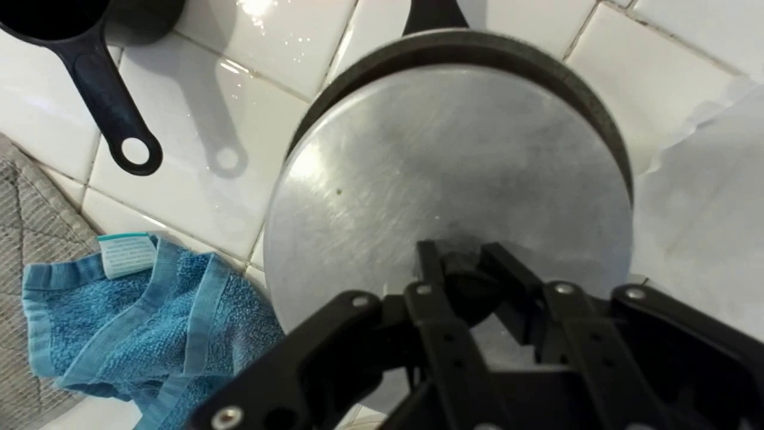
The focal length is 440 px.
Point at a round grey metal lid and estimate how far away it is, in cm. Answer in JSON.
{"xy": [452, 157], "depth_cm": 15.7}
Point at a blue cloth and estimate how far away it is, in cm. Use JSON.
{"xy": [144, 338], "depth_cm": 25.0}
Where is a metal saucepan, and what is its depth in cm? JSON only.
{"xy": [70, 25], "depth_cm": 22.1}
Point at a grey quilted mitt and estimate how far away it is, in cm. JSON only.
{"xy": [46, 235], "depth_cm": 27.9}
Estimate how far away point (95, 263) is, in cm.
27.5
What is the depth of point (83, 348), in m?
0.24
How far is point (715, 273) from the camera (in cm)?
25.2
